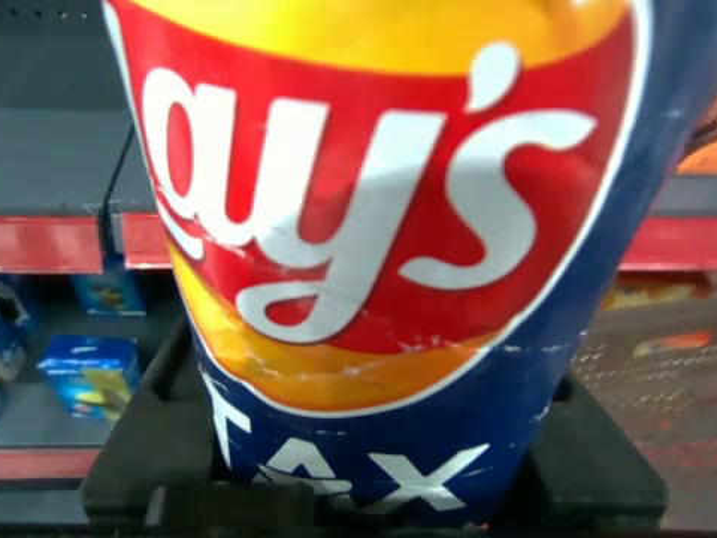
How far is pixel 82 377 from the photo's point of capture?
0.551 metres

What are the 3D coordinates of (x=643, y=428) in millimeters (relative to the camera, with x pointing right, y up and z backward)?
(229, -129, -418)

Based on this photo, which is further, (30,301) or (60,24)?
(30,301)

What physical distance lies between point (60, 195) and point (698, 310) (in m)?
0.496

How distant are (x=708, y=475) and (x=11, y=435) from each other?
73.5 cm

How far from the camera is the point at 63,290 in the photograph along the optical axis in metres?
0.730

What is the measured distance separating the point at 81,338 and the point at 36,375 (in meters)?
0.156

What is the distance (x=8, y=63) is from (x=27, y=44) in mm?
40

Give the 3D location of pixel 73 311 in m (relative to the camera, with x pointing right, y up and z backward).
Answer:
(-0.435, -0.065, -0.711)

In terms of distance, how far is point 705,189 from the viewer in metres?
0.400

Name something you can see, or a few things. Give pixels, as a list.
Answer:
- tall crisp can (389, 224)

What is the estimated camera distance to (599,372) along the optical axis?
0.421m

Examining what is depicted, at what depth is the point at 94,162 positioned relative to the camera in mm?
350

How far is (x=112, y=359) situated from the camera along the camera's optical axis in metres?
0.544

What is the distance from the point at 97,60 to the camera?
44.6 cm

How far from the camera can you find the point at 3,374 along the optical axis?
614 millimetres

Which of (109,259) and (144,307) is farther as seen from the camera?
(144,307)

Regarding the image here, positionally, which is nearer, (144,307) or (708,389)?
(708,389)
